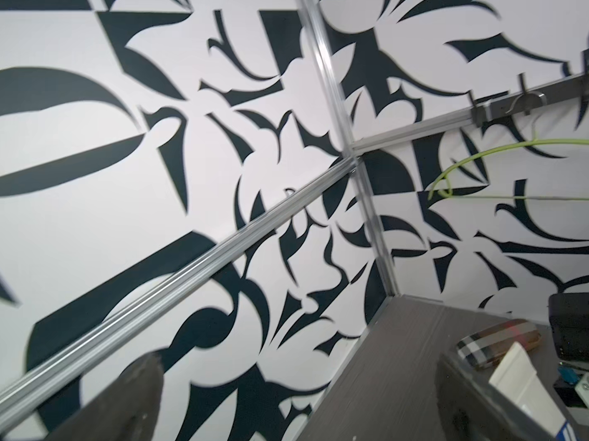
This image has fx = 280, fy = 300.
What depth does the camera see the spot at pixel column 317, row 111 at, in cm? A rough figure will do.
~73 centimeters.
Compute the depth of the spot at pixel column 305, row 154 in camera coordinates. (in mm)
~692 millimeters.
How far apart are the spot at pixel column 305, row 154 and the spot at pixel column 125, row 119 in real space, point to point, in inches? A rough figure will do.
~15 inches.
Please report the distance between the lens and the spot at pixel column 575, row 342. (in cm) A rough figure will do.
~30 centimeters.
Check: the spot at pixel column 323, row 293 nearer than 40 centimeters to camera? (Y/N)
N.
